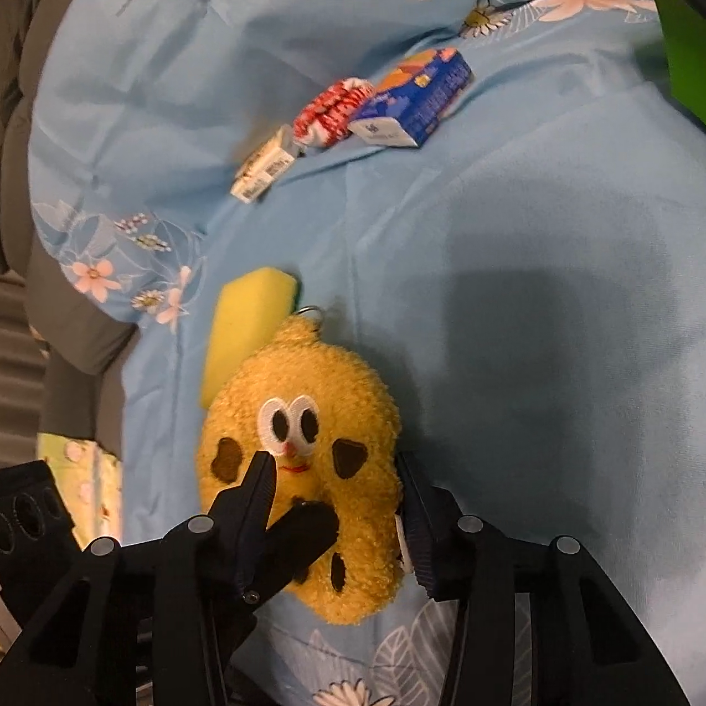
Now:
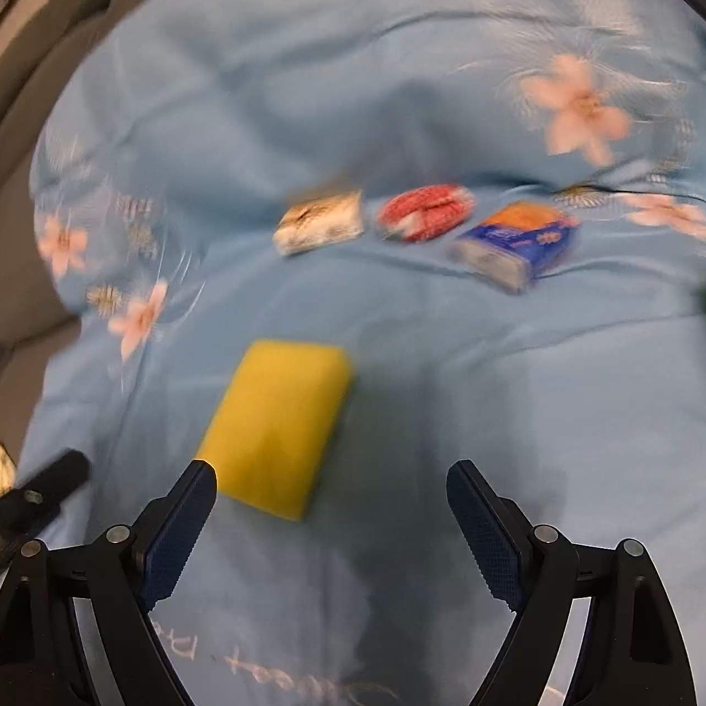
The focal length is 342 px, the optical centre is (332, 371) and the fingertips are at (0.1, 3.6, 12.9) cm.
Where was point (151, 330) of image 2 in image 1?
[181, 309]
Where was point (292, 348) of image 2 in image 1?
[242, 278]
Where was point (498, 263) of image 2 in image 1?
[381, 129]
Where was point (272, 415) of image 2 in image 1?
[234, 340]
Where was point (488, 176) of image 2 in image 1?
[381, 51]
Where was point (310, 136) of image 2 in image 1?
[214, 103]
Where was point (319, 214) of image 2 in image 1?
[258, 159]
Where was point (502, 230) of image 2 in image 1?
[378, 96]
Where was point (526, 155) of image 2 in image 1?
[396, 15]
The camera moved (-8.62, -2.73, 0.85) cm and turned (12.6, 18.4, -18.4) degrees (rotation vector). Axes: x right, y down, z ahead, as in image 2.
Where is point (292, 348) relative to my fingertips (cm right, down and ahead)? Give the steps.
In image 1: (242, 278)
Lens distortion: small
Corrected for the turn = (242, 278) rotated by (-12.6, -18.4, 18.4) degrees = (145, 304)
Disparity in x = 145 - 292 = -147 px
Pixels from centre = 145 - 332 = -187 px
Depth = (focal length * move right - pixels from centre * move ahead) / disparity = (342 * (-8.62) - (-187) * 0.85) / (-147) = (-2948.04 - (-158.95)) / (-147) = -2789.09 / (-147) = 19.0 cm
Right of the camera = (x - centre x) * depth / focal length = (292 - 332) * 19.0 / 342 = -2.2 cm
Down from the camera = (y - centre y) * depth / focal length = (348 - 371) * 19.0 / 342 = -1.3 cm
From the fingertips = (right, down, depth) - fingertips = (-2.2, -1.3, 19.0) - (0.1, 3.6, 12.9) = (-2.3, -4.9, 6.1) cm
Between the fingers? no
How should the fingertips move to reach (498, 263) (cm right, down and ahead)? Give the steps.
In image 1: (381, 129)
Lens distortion: large, but it has little effect on this depth
Corrected for the turn = (381, 129) rotated by (-12.6, -18.4, 18.4) degrees = (326, 238)
Disparity in x = 326 - 498 = -172 px
Pixels from centre = 326 - 332 = -6 px
Depth = (focal length * move right - pixels from centre * move ahead) / disparity = (342 * (-8.62) - (-6) * 0.85) / (-172) = (-2948.04 - (-5.1)) / (-172) = -2942.94 / (-172) = 17.1 cm
Right of the camera ~ 9.4 cm
Down from the camera ~ -6.1 cm
From the fingertips = (right, down, depth) - fingertips = (9.4, -6.1, 17.1) - (0.1, 3.6, 12.9) = (9.3, -9.7, 4.2) cm
Between the fingers? no
